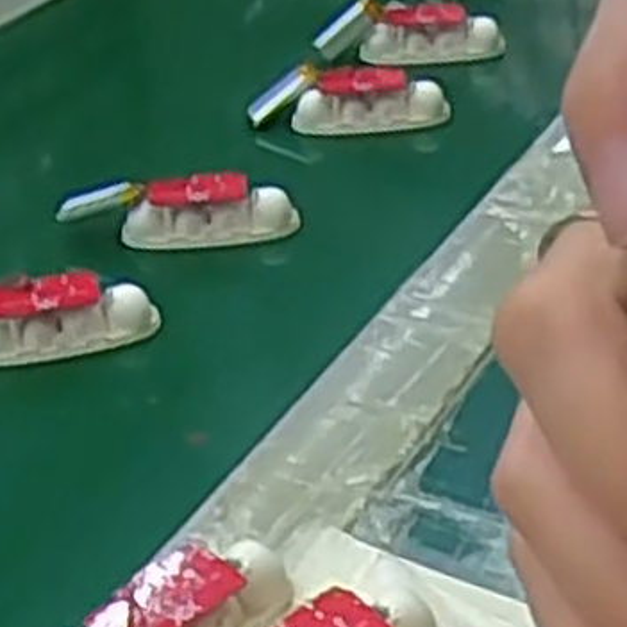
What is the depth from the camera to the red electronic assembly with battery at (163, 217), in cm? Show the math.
Edge pixels: (59, 222), (292, 200)
Physical size across the line of sight: about 8.8 cm
Apparent size = sqrt((292 - 59)^2 + (222 - 200)^2) = 234 px
Focal length: about 1310 px
Depth = focal length * physical size / apparent size = 1310 * 8.8 / 234 = 49.3 cm
